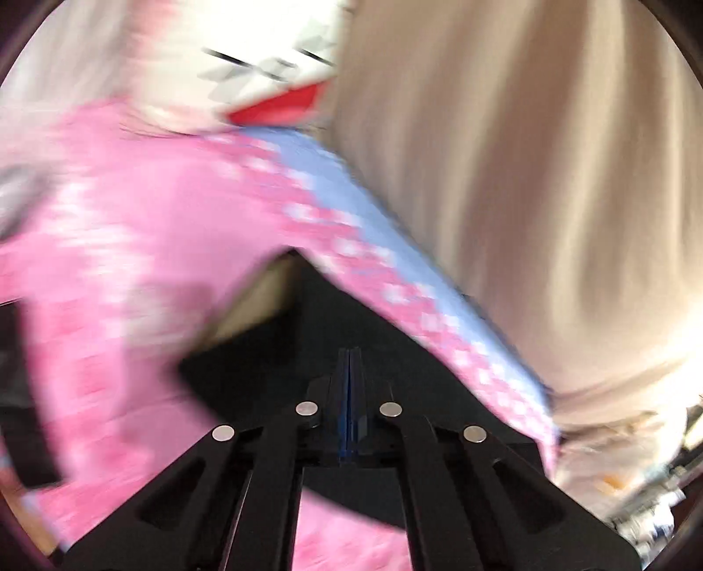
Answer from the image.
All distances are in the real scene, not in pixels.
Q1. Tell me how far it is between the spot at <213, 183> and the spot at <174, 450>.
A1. 28.8 centimeters

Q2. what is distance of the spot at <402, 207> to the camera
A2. 52.0 centimeters

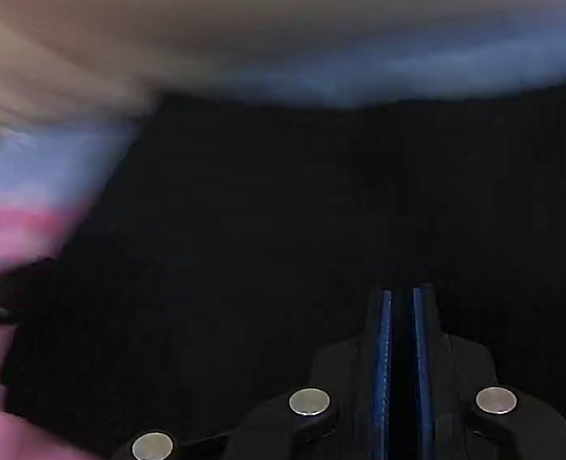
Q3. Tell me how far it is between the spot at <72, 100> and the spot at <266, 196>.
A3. 36.6 centimeters

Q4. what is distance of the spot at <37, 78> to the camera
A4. 45.1 centimeters

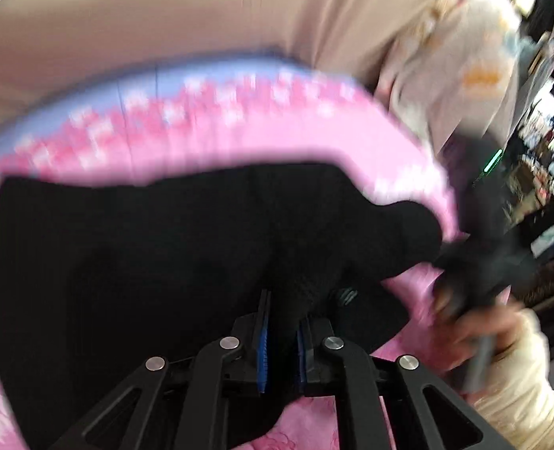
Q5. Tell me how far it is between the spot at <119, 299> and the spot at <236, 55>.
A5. 47.4 centimeters

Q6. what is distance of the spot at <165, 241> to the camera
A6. 16.4 centimeters

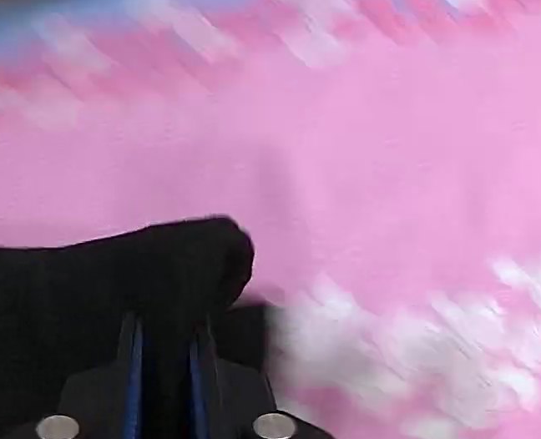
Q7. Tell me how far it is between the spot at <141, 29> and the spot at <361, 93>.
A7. 18.3 centimeters

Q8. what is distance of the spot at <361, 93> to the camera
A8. 26.3 centimeters

